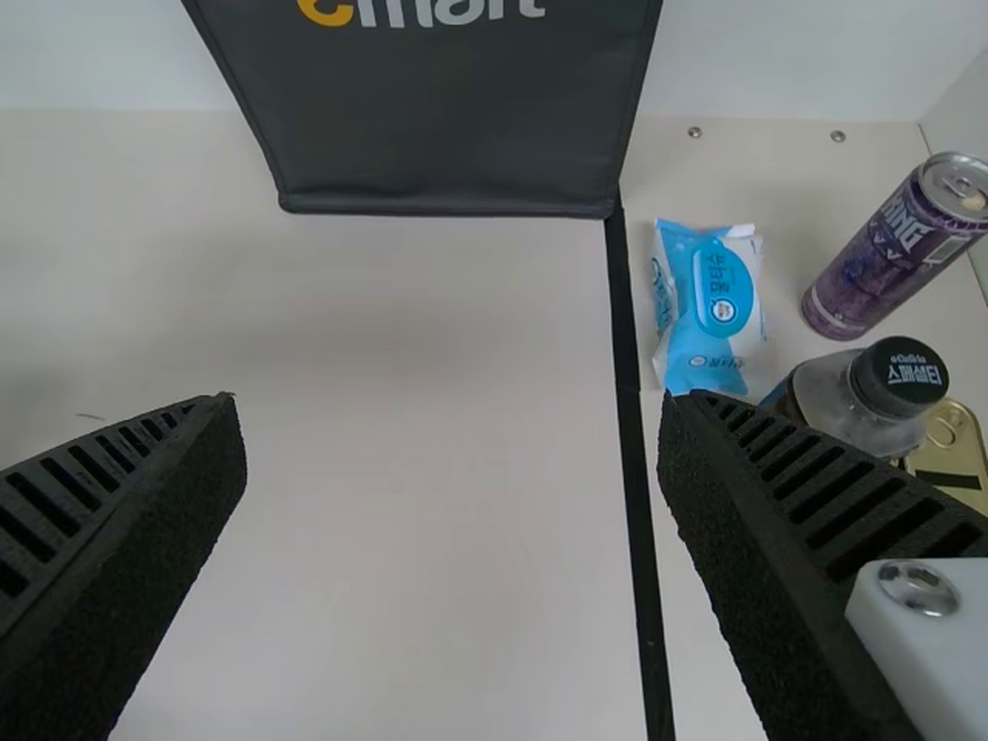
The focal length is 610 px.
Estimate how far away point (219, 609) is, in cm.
40.3
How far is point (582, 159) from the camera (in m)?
0.487
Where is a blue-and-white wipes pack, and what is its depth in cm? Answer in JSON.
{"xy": [704, 270], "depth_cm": 44.6}
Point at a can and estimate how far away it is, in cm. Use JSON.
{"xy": [934, 215], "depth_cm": 35.6}
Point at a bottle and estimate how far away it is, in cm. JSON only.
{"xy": [866, 397], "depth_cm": 30.4}
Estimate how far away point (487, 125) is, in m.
0.455
